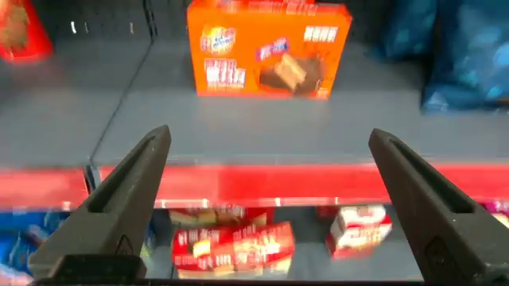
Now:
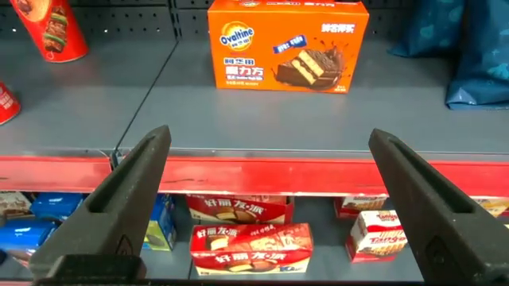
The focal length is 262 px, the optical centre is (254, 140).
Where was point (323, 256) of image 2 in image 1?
[304, 253]
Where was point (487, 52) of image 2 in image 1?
[458, 59]
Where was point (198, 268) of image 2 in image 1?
[180, 271]
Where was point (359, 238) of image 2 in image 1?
[339, 234]
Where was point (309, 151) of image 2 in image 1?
[294, 158]
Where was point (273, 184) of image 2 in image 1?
[257, 192]
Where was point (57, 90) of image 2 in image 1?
[20, 93]
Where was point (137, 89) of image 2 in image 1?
[110, 93]
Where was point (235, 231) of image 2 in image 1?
[218, 232]
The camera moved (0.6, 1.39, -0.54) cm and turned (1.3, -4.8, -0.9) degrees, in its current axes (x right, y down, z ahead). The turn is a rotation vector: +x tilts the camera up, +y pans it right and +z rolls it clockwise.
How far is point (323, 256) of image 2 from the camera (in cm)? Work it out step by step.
Match in image 1: (304, 253)
Lens distortion: small
Without the rotation = (304, 253) rotated by (-1.3, 4.8, 0.9) degrees = (326, 263)
Shift in y = 263 - 256 = 7 px, too small to triangulate
Depth by eye ≈ 58.1 cm
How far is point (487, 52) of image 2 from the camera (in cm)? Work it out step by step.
Match in image 1: (458, 59)
Lens distortion: small
Without the rotation = (458, 59) rotated by (-1.3, 4.8, 0.9) degrees = (496, 63)
Shift in y = 63 - 52 = 11 px
Pixels from centre = 63 - 140 = -77 px
Depth = (focal length * move down - pixels from centre * move ahead) / shift = (262 * 1.39 - (-77) * (-0.54)) / 11 = (364.18 - 41.58) / 11 = 322.6 / 11 = 29.3 cm
